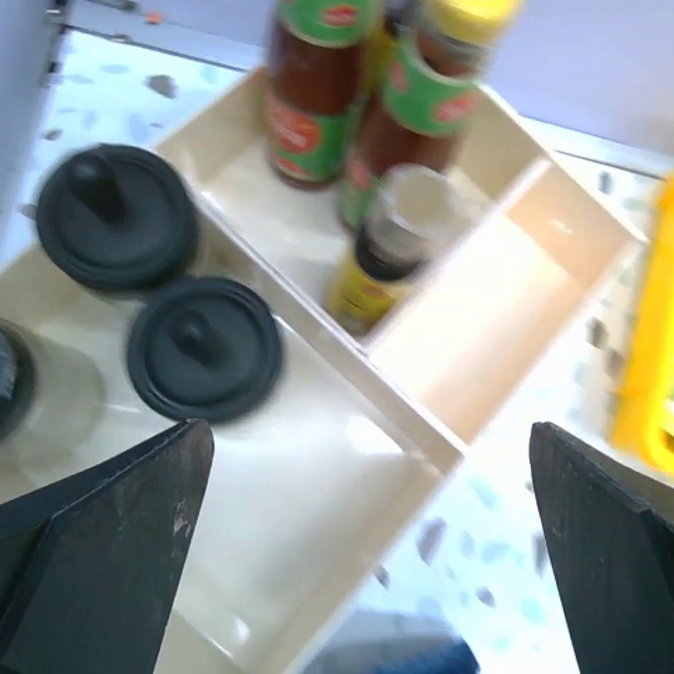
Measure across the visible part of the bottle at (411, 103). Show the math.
Physical size ≈ 3.8 cm
Opposite edges: (382, 91), (463, 126)
Apparent size = √((463 − 382)² + (126 − 91)²) = 88 px
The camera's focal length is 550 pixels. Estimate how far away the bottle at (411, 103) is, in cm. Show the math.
Distance = focal length × physical size / apparent size = 550 × 3.8 / 88 = 23.8 cm
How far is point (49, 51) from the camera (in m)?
0.363
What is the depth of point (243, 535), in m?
0.309
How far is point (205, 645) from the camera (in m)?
0.288
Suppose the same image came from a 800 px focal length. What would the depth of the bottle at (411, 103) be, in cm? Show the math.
Distance = focal length × physical size / apparent size = 800 × 3.8 / 88 = 34.5 cm
